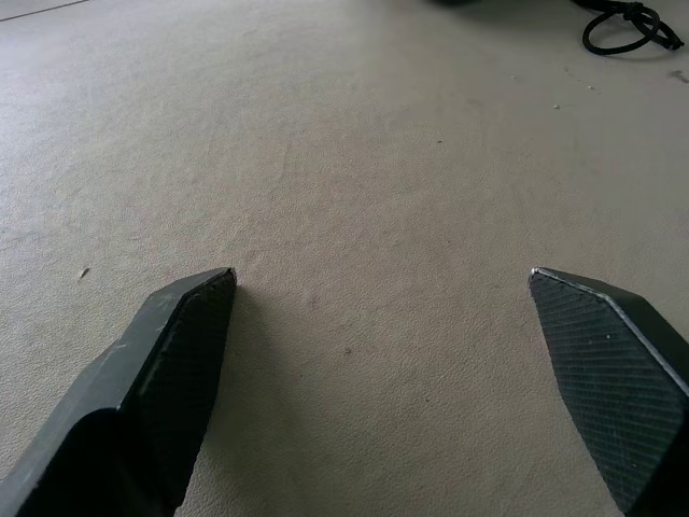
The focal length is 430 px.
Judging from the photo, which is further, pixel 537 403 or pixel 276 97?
pixel 276 97

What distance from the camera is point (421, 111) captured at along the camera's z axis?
0.488 feet

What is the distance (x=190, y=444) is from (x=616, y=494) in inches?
2.73

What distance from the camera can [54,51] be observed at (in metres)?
0.178

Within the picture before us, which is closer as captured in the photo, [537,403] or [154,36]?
[537,403]

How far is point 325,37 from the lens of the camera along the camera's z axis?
182mm

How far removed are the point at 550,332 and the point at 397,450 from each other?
0.042 m

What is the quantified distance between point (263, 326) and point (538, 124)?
115mm

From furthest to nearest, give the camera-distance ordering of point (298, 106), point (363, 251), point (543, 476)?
point (298, 106) > point (363, 251) > point (543, 476)

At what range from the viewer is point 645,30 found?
181 millimetres

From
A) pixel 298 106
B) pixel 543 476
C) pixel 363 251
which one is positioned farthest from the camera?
pixel 298 106

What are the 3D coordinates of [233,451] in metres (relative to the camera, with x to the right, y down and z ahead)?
(-0.021, 0.037, 0.082)

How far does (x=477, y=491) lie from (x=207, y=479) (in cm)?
5.0

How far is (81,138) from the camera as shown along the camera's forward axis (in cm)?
14.1

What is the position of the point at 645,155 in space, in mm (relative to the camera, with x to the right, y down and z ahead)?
(97, -34, 135)

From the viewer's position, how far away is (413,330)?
9.8 cm

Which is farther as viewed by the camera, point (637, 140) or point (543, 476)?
point (637, 140)

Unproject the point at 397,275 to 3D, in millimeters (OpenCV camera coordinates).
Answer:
(13, 3, 107)

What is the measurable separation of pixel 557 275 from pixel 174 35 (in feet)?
0.604

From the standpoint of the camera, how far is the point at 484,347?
9.5cm

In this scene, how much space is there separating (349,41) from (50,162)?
0.123 meters

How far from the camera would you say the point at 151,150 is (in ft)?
0.448

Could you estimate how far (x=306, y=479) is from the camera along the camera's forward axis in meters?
0.079
